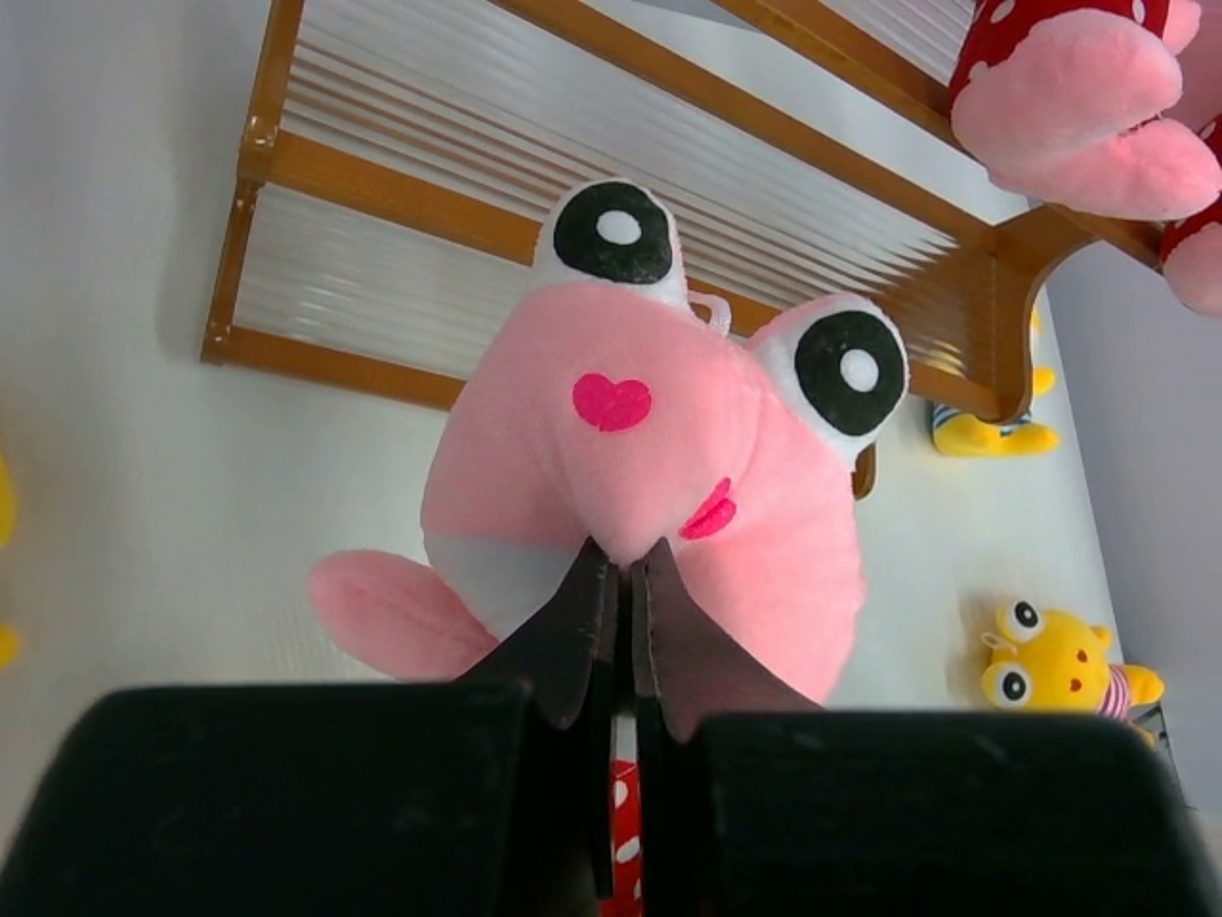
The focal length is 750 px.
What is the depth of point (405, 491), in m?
0.449
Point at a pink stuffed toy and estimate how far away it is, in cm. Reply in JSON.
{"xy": [613, 421], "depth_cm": 14.1}
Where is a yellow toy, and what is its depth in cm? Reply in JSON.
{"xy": [1051, 667], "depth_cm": 65.5}
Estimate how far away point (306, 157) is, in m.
0.292
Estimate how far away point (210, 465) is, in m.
0.396
